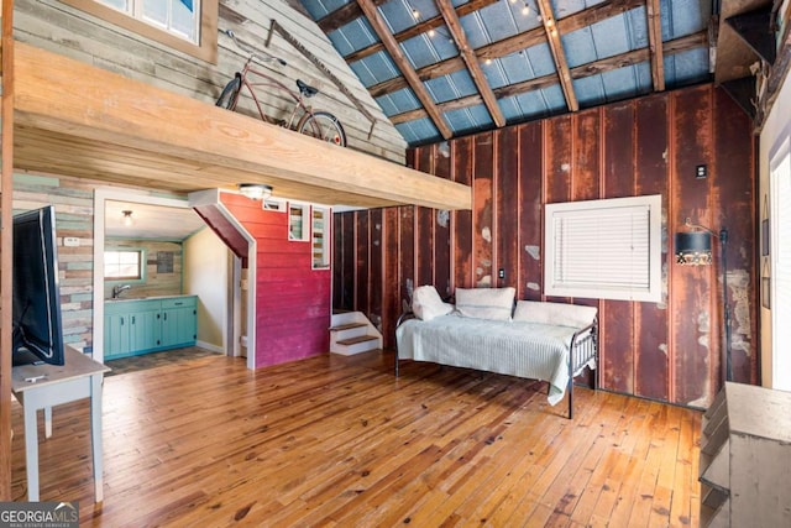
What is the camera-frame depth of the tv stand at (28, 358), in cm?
221.9
